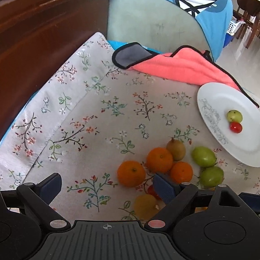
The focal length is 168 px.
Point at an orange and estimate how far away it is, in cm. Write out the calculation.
Pixel: (131, 174)
Endpoints: (116, 174), (146, 174)
Span in pixels = 146 - 116 = 30 px
Actual span: about 3.3 cm
Depth = focal length * actual span / span in pixels = 168 * 3.3 / 30 = 18.5 cm
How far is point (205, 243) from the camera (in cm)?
4.1
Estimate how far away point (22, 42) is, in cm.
16.7
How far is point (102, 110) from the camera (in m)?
0.255
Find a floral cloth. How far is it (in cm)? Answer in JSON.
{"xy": [107, 105], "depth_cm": 26.2}
